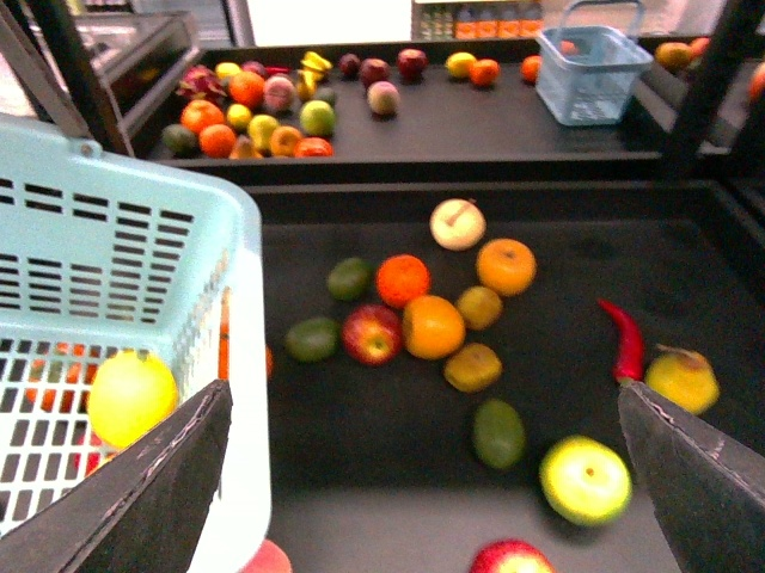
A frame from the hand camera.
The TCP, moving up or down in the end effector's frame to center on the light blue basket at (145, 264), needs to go 11.3 cm down.
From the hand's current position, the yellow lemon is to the left.
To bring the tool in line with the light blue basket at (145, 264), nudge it left.
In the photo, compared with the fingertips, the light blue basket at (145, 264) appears higher.
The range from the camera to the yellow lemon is 37.4 cm.
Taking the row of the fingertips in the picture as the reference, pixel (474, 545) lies below it.
